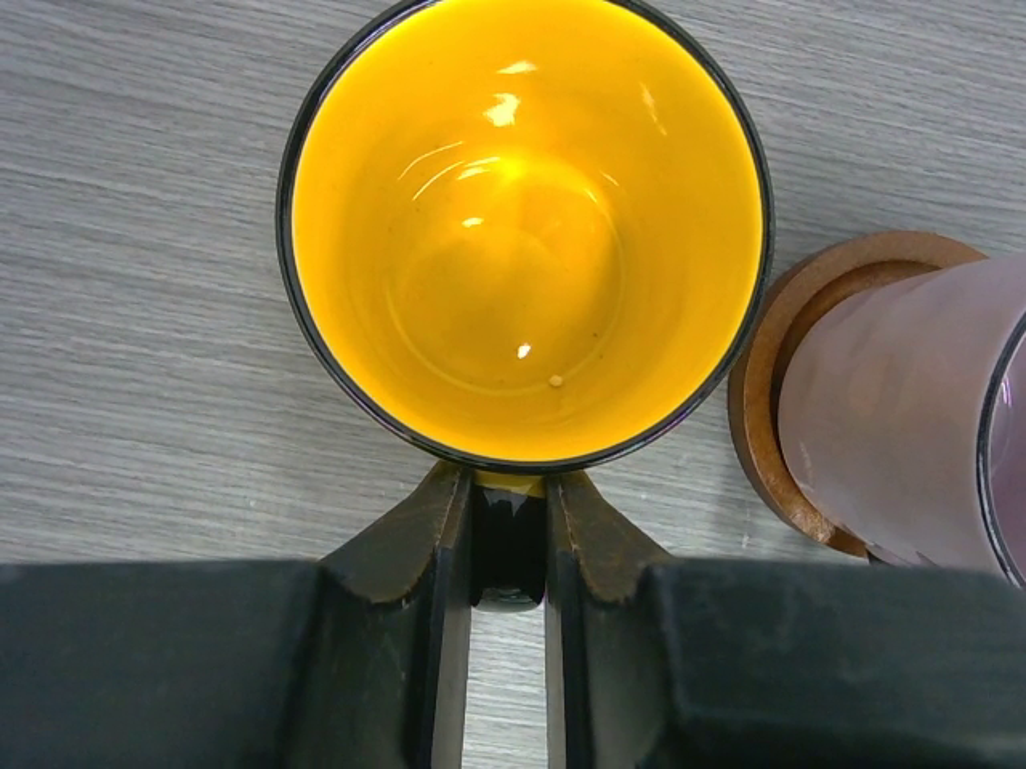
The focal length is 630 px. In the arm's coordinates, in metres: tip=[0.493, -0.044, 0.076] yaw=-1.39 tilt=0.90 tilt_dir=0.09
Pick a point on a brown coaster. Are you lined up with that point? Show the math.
Brown coaster: at (856, 265)
Where the gripper would land if it went straight down: (504, 458)
Error right in the image ≈ 0.117 m
Error up in the image ≈ 0.058 m
Image right, in the arm's axes = (cos(yaw), sin(yaw)) = (cos(-1.39), sin(-1.39)) = (0.180, -0.984)
Image up, in the arm's axes = (-sin(yaw), cos(yaw)) = (0.984, 0.180)
Move = error right × image right + error up × image up = 0.117 × (0.180, -0.984) + 0.058 × (0.984, 0.180) = (0.078, -0.105) m
Target = tip + move = (0.493, -0.044) + (0.078, -0.105) = (0.571, -0.149) m
Length of the move = √(0.078² + (-0.105)²) = 0.131 m
Lined up (within 0.02 m)? 0.131 ≥ 0.02, so no
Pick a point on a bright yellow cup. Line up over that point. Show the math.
Bright yellow cup: at (525, 207)
Where the gripper would land if it went straight down: (504, 458)
Error right in the image ≈ 0.005 m
Error up in the image ≈ 0.061 m
Image right, in the arm's axes = (cos(yaw), sin(yaw)) = (cos(-1.39), sin(-1.39)) = (0.180, -0.984)
Image up, in the arm's axes = (-sin(yaw), cos(yaw)) = (0.984, 0.180)
Move = error right × image right + error up × image up = 0.005 × (0.180, -0.984) + 0.061 × (0.984, 0.180) = (0.061, 0.006) m
Target = tip + move = (0.493, -0.044) + (0.061, 0.006) = (0.554, -0.038) m
Length of the move = √(0.061² + 0.006²) = 0.061 m
Already lined up (within 0.02 m)? 0.061 ≥ 0.02, so no
